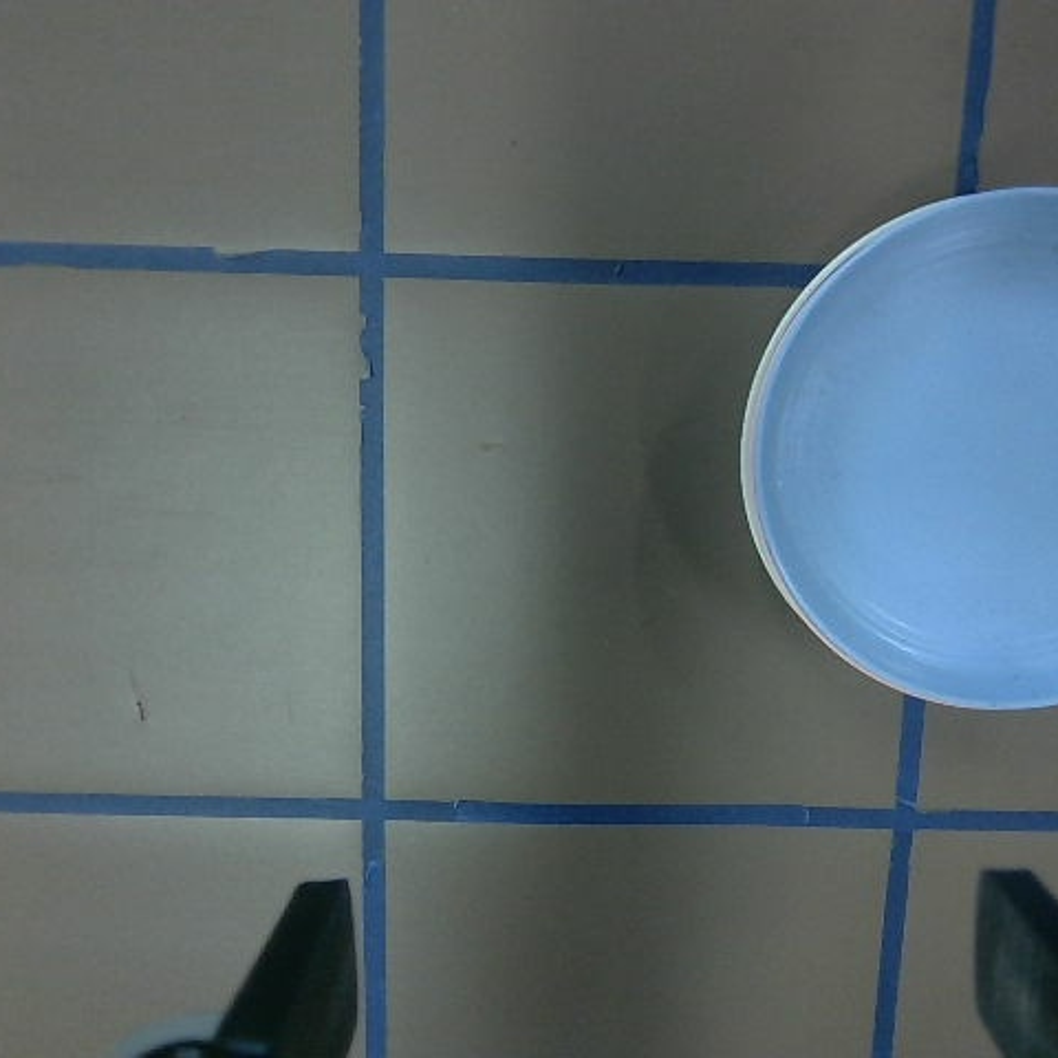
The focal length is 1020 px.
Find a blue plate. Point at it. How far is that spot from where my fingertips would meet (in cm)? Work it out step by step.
Where the fingertips would meet: pixel (658, 899), depth ≈ 16.0 cm
Blue plate: pixel (1010, 452), depth ≈ 43.3 cm
Forward = object depth - fingertip depth = 43.3 - 16.0 = 27.3 cm
Right of the fingertips ≈ 17.0 cm
Down from the fingertips ≈ -9.1 cm
Total distance = √(forward² + right² + down²) = √(27.3² + 17.0² + (-9.1)²) = 33.4 cm
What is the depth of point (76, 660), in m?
0.450
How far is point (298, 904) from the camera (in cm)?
13.9
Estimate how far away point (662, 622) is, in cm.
45.2
